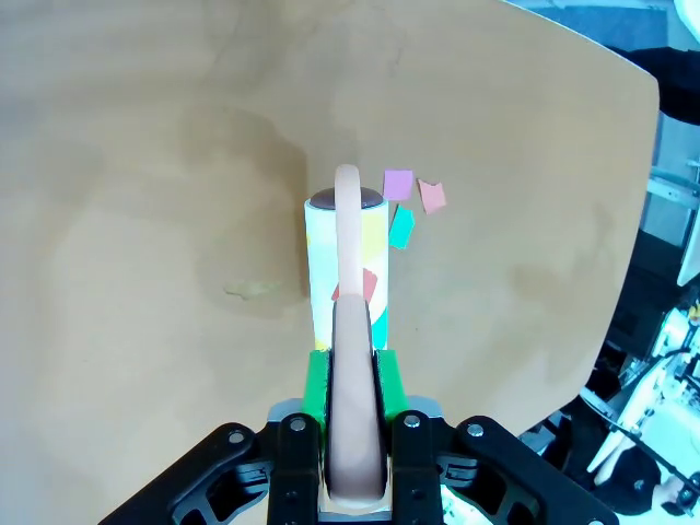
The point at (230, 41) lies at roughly 19.3 cm from the camera.
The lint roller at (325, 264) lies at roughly 19.9 cm from the camera.
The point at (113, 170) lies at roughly 19.2 cm from the camera.
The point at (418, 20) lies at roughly 23.8 cm from the camera.
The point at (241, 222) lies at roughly 24.2 cm from the camera.
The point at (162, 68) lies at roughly 18.3 cm from the camera.
